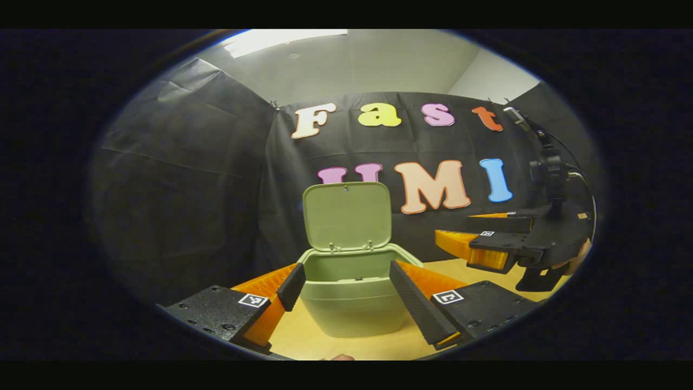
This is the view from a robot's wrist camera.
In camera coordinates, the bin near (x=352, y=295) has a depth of twenty-two centimetres.
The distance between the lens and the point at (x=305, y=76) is one hundred thirty-six centimetres.
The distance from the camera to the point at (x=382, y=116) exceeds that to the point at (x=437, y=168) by fifteen centimetres.
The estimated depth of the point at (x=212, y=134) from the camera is fifty-five centimetres.
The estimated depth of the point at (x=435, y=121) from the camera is eighty-one centimetres.
